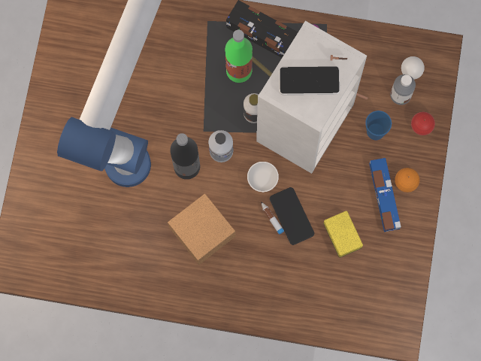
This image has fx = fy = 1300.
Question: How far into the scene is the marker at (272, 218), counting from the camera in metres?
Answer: 3.70

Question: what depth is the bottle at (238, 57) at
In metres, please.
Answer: 3.61

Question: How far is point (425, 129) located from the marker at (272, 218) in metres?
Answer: 0.50

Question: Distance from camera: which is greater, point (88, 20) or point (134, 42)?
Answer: point (88, 20)

